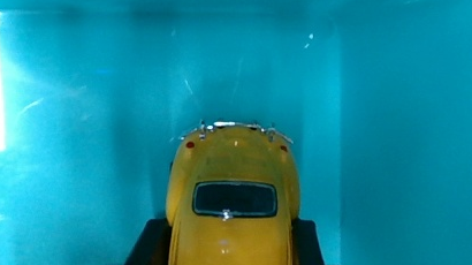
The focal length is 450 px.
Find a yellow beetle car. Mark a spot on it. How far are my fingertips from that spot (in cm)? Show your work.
Where the fingertips would meet: at (229, 245), depth ≈ 16.4 cm
Yellow beetle car: at (233, 204), depth ≈ 13.3 cm
Ahead = object depth - fingertip depth = 13.3 - 16.4 = -3.1 cm
Right of the fingertips ≈ 0.3 cm
Down from the fingertips ≈ -2.4 cm
Straight-line distance = √(ahead² + right² + down²) = √((-3.1)² + 0.3² + (-2.4)²) = 3.9 cm
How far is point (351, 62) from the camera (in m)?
0.178
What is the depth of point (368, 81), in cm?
16.8
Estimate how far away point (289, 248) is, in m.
0.135
